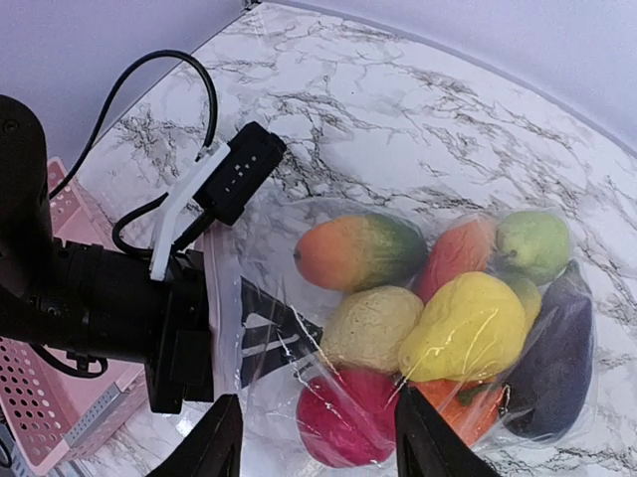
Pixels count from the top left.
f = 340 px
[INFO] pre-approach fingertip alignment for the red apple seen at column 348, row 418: 1 inch right; 4 inches down
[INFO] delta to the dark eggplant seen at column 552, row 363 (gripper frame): 6 inches right, 3 inches down and 2 inches forward
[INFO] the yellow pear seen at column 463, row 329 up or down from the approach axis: down
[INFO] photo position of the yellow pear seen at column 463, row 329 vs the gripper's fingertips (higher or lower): higher
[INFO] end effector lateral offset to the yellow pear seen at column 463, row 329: 3 inches right
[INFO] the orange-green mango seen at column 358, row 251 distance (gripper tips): 6 inches
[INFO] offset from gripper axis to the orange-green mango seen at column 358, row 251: 1 inch right; 1 inch down
